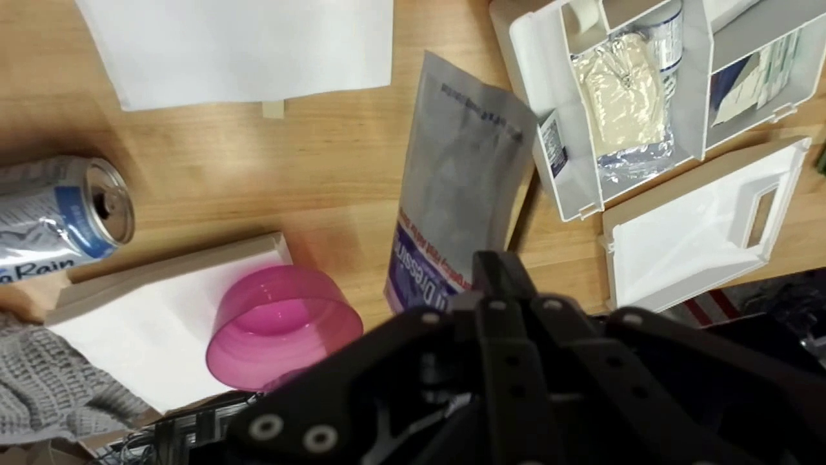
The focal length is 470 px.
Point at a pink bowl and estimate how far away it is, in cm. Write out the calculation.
Pixel: (278, 281)
Endpoints: (207, 363), (337, 286)
Apparent size = √((337 - 207)² + (363 - 286)²) = 151 px
Actual size ≈ 11.0 cm
Distance from the camera = focal length · actual size / apparent size = 470 · 11.0 / 151 = 34.2 cm
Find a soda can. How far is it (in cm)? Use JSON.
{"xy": [42, 213], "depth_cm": 25.6}
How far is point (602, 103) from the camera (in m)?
0.34
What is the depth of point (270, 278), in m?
0.35
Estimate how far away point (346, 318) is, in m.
0.39
